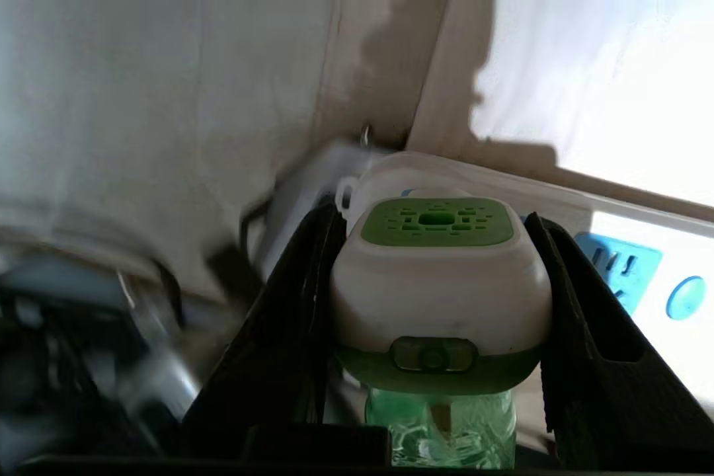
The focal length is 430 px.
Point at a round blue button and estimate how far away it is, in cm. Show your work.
Pixel: (685, 299)
Edges: (668, 316), (704, 280)
Apparent size = √((704 − 668)² + (316 − 280)²) = 51 px
Actual size ≈ 2.2 cm
Depth = focal length × actual size / apparent size = 430 × 2.2 / 51 = 18.5 cm
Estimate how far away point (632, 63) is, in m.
0.185
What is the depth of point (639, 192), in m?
0.205
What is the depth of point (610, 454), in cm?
6.0
